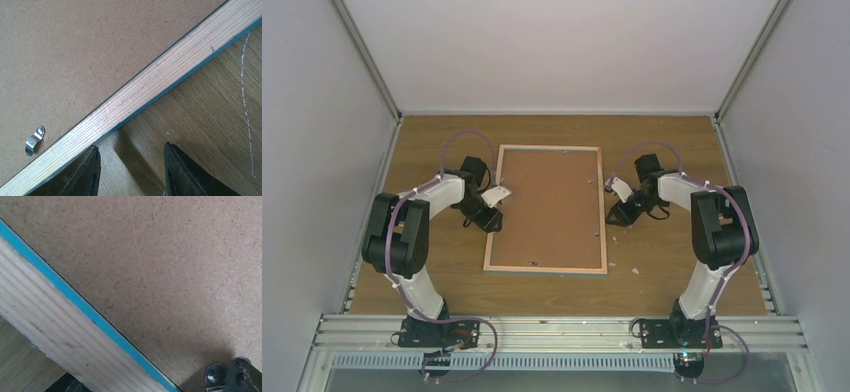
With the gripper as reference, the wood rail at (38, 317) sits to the left.
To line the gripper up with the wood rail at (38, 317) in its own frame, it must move 2.9 cm up.
